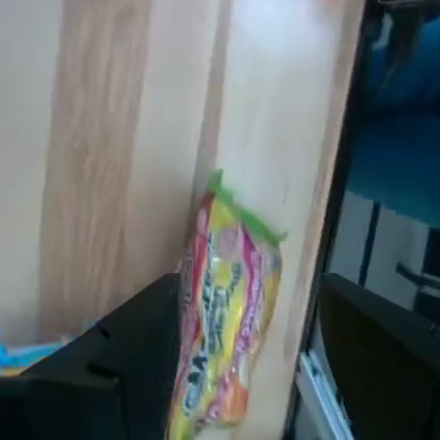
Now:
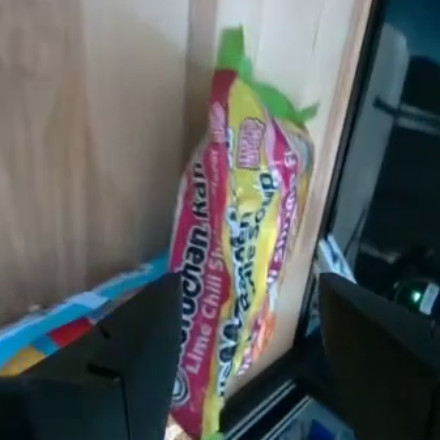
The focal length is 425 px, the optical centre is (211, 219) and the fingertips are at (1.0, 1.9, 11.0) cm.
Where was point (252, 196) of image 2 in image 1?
[224, 275]
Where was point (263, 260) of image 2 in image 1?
[230, 327]
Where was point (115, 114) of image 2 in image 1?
[142, 214]
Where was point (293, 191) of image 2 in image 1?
[257, 281]
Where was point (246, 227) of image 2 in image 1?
[218, 297]
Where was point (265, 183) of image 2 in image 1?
[234, 269]
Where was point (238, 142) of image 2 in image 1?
[218, 239]
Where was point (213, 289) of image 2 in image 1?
[190, 331]
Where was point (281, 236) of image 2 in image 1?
[247, 315]
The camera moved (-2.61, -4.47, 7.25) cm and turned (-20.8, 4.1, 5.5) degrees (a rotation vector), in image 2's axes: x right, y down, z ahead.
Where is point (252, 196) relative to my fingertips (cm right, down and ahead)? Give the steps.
Same point in image 1: (224, 275)
Lens distortion: small
Without the rotation = (224, 275) rotated by (20.8, -4.1, -5.5) degrees = (191, 119)
Disparity in y = 119 - 196 = -77 px
Pixels from centre = 119 - 219 = -100 px
Depth = (focal length * move down - pixels from centre * move ahead) / disparity = (425 * (-4.47) - (-100) * 7.25) / (-77) = (-1899.75 - (-725)) / (-77) = -1174.75 / (-77) = 15.3 cm
Right of the camera = (x - centre x) * depth / focal length = (252 - 211) * 15.3 / 425 = 1.5 cm
Down from the camera = (y - centre y) * depth / focal length = (196 - 219) * 15.3 / 425 = -0.8 cm
Offset = (right, down, depth) - fingertips = (1.5, -0.8, 15.3) - (1.0, 1.9, 11.0) = (0.5, -2.7, 4.3) cm
Between the fingers? no
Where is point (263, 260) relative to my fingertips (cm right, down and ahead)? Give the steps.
Same point in image 1: (230, 327)
Lens distortion: small
Without the rotation = (230, 327) rotated by (20.8, -4.1, -5.5) degrees = (202, 170)
Disparity in y = 170 - 260 = -90 px
Pixels from centre = 170 - 219 = -49 px
Depth = (focal length * move down - pixels from centre * move ahead) / disparity = (425 * (-4.47) - (-49) * 7.25) / (-90) = (-1899.75 - (-355.25)) / (-90) = -1544.5 / (-90) = 17.2 cm
Right of the camera = (x - centre x) * depth / focal length = (263 - 211) * 17.2 / 425 = 2.1 cm
Down from the camera = (y - centre y) * depth / focal length = (260 - 219) * 17.2 / 425 = 1.7 cm
Offset = (right, down, depth) - fingertips = (2.1, 1.7, 17.2) - (1.0, 1.9, 11.0) = (1.1, -0.2, 6.2) cm
Between the fingers? no
